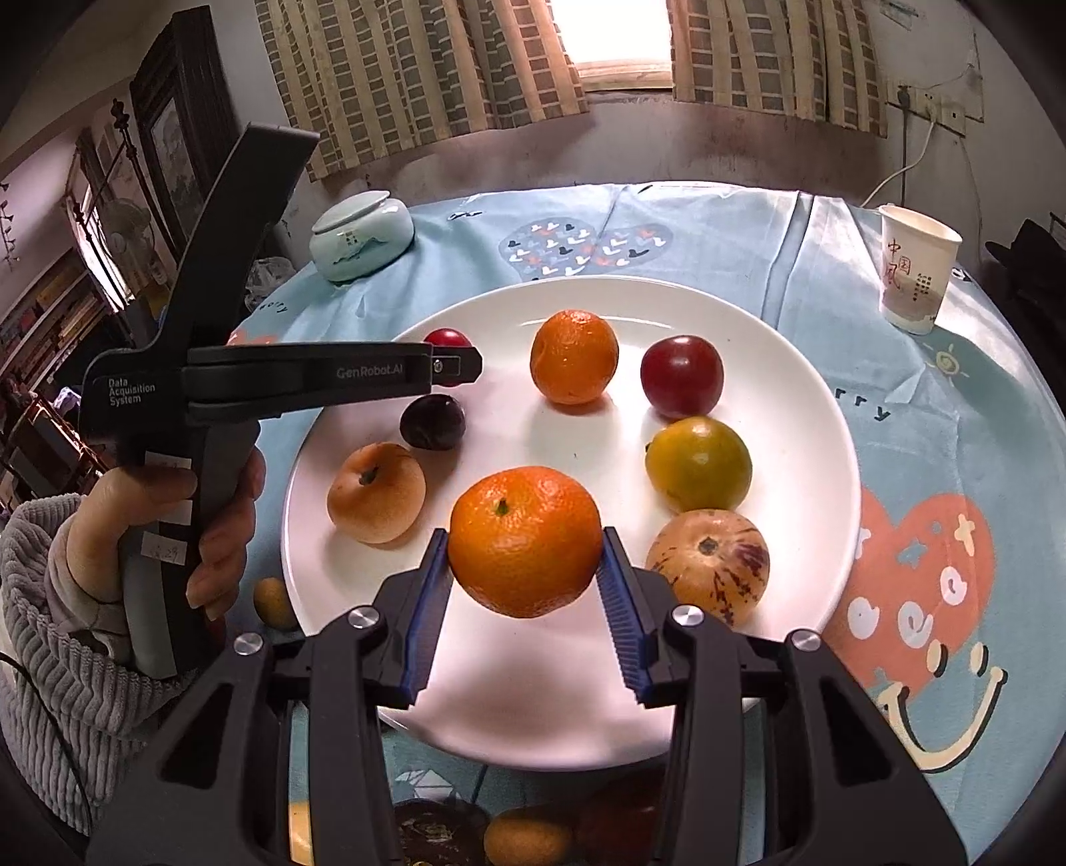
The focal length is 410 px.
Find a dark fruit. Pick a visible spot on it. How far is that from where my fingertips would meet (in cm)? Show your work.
Where the fingertips would meet: at (531, 548), depth ~ 12.9 cm
Dark fruit: at (434, 422), depth ~ 19.2 cm
Ahead = object depth - fingertip depth = 19.2 - 12.9 = 6.3 cm
Right of the fingertips ~ -4.5 cm
Down from the fingertips ~ -4.3 cm
Distance = sqrt(ahead**2 + right**2 + down**2) = sqrt(6.3**2 + (-4.5)**2 + (-4.3)**2) = 8.9 cm
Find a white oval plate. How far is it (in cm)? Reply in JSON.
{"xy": [516, 693], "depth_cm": 12.0}
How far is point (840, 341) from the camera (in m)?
0.20
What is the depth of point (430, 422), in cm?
19.2
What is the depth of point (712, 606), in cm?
10.2
